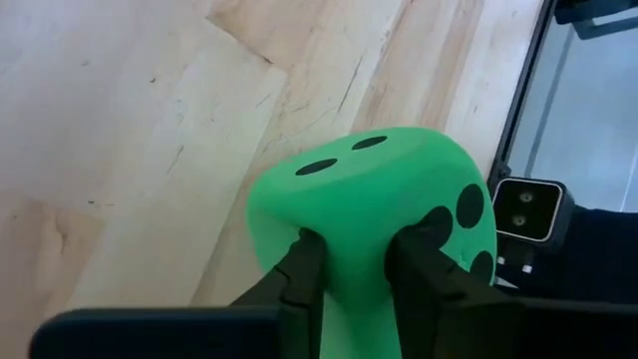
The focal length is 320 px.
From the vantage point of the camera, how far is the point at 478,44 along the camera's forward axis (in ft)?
0.75

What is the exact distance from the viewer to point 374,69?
0.18 m

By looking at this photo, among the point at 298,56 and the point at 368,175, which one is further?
the point at 298,56

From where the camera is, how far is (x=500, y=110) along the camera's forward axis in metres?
0.25

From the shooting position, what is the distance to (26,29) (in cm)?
10.4

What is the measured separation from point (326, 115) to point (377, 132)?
38 millimetres

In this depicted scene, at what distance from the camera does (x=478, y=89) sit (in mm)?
234

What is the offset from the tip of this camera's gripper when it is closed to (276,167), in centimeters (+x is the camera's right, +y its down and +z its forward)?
(-3.0, -2.6, 3.6)

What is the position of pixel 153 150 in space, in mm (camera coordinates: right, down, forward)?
(-66, -13, 126)

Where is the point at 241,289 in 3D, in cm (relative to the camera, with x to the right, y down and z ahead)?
(-3.8, 5.1, 15.2)

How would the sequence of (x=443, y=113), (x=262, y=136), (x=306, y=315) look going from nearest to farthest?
(x=306, y=315)
(x=262, y=136)
(x=443, y=113)

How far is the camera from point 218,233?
0.14 metres

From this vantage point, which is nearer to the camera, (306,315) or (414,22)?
(306,315)

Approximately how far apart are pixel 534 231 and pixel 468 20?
0.494 ft

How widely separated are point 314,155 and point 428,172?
0.06m

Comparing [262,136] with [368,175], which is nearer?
[368,175]

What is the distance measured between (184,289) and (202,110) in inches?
3.03

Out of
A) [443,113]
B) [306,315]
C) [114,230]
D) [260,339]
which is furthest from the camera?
[443,113]

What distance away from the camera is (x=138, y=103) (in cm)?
12.2

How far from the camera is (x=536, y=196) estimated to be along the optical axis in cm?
21.9

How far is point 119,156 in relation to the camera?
12.1cm

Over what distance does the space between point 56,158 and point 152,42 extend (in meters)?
0.05

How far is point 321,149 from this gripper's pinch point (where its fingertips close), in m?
0.05

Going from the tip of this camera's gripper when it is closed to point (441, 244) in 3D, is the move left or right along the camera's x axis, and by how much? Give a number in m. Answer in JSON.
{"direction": "right", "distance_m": 0.028}

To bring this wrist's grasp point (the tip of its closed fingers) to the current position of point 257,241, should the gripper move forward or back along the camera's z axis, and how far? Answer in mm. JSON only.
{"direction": "forward", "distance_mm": 23}

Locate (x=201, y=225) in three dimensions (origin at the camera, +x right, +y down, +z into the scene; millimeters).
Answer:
(-52, 19, 139)

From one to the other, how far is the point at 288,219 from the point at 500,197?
192 millimetres
